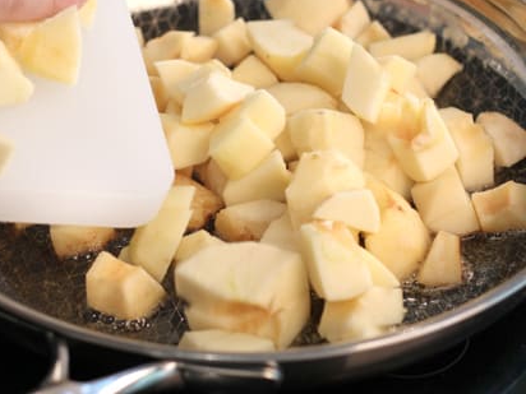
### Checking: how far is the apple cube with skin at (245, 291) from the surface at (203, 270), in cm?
1.7 cm

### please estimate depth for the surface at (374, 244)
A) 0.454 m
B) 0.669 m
A

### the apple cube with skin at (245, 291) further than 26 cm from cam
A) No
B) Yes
B

